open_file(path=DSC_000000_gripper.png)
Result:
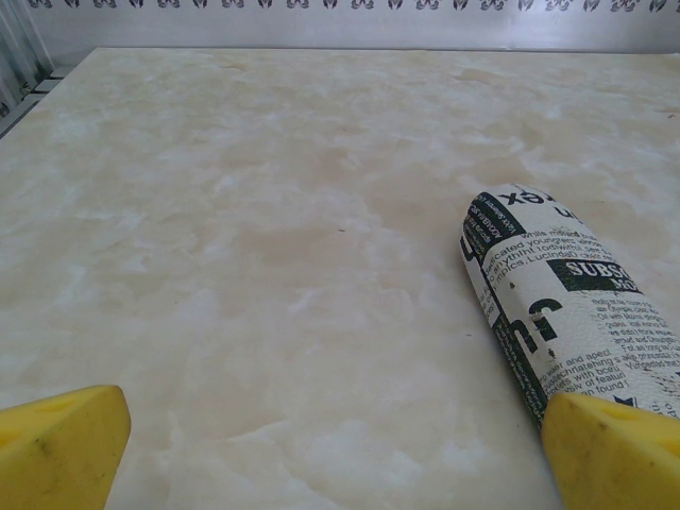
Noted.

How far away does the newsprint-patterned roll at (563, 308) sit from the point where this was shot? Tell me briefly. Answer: The newsprint-patterned roll at (563, 308) sits 0.150 meters from the camera.
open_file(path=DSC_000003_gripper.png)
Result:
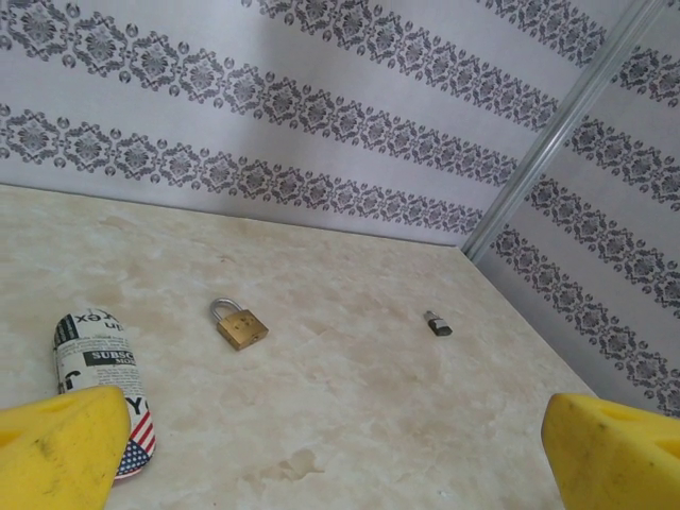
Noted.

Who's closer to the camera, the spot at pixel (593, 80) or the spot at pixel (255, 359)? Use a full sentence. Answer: Out of the spot at pixel (593, 80) and the spot at pixel (255, 359), closest to the camera is the spot at pixel (255, 359).
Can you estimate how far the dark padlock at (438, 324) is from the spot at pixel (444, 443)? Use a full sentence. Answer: A straight line from the spot at pixel (444, 443) to the dark padlock at (438, 324) would be 0.218 meters long.
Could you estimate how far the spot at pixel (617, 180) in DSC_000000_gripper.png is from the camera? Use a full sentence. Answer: The depth at the spot at pixel (617, 180) in DSC_000000_gripper.png is 0.264 meters.
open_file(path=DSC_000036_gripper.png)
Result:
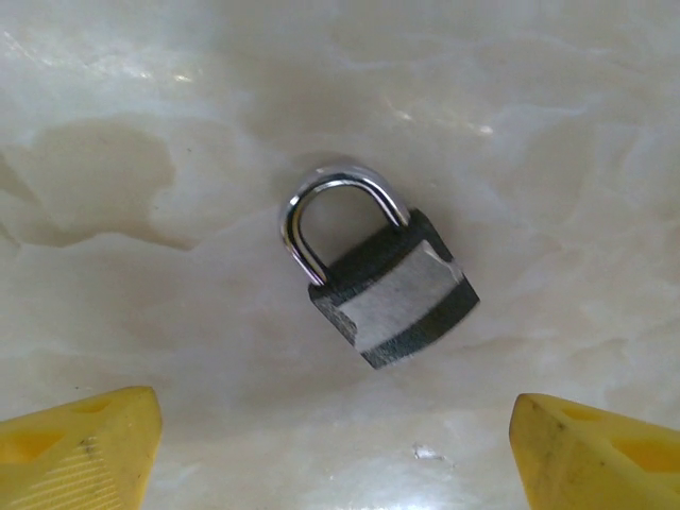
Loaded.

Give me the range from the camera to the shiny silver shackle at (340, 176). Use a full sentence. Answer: The range from the camera to the shiny silver shackle at (340, 176) is 0.090 meters.
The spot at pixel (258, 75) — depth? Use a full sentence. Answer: The distance between the lens and the spot at pixel (258, 75) is 0.080 meters.
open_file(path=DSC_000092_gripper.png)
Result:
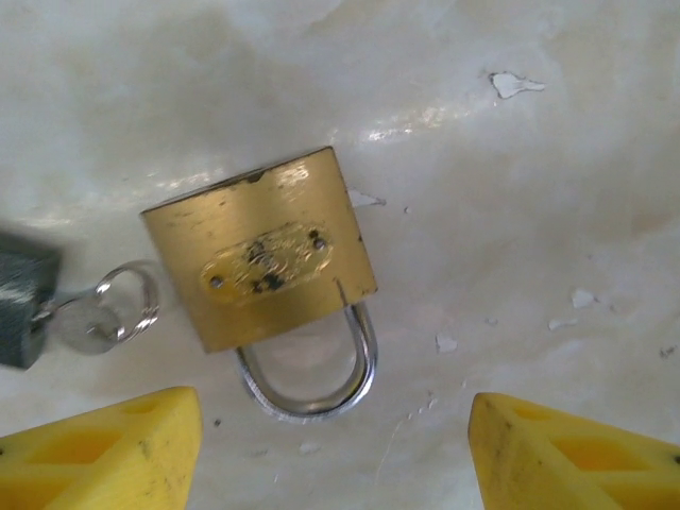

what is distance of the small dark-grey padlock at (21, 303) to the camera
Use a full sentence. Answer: In camera coordinates, the small dark-grey padlock at (21, 303) has a depth of 0.097 meters.
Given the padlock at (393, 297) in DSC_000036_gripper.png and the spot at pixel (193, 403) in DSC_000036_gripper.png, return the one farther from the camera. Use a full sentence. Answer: For the padlock at (393, 297) in DSC_000036_gripper.png versus the spot at pixel (193, 403) in DSC_000036_gripper.png, the deeper object is the spot at pixel (193, 403) in DSC_000036_gripper.png.
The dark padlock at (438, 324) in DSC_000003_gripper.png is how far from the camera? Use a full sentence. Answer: The depth of the dark padlock at (438, 324) in DSC_000003_gripper.png is 0.673 meters.
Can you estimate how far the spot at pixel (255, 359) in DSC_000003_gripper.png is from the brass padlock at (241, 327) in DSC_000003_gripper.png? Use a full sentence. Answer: In the real scene, the brass padlock at (241, 327) in DSC_000003_gripper.png and the spot at pixel (255, 359) in DSC_000003_gripper.png are separated by 0.041 meters, point to point.
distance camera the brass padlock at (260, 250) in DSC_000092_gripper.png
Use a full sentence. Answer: The camera is separated from the brass padlock at (260, 250) in DSC_000092_gripper.png by 0.099 meters.
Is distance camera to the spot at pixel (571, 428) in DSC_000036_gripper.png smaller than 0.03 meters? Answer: no
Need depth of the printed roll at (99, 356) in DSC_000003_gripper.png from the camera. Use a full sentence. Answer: The z-distance from the camera to the printed roll at (99, 356) in DSC_000003_gripper.png is 0.355 meters.
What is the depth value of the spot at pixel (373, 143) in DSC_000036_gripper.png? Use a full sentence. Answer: The distance between the lens and the spot at pixel (373, 143) in DSC_000036_gripper.png is 0.090 meters.
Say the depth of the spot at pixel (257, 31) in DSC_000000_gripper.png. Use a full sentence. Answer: The camera sees the spot at pixel (257, 31) in DSC_000000_gripper.png at a depth of 0.401 meters.
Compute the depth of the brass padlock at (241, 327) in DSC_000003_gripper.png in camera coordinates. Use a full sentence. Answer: The brass padlock at (241, 327) in DSC_000003_gripper.png sits 0.485 meters from the camera.
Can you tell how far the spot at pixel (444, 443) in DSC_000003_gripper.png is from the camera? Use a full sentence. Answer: By my estimate, the spot at pixel (444, 443) in DSC_000003_gripper.png is 0.489 meters from the camera.
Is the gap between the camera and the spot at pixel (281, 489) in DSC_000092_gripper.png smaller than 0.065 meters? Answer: no
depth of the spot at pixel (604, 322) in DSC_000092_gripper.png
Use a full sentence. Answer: The z-distance from the camera to the spot at pixel (604, 322) in DSC_000092_gripper.png is 0.139 meters.
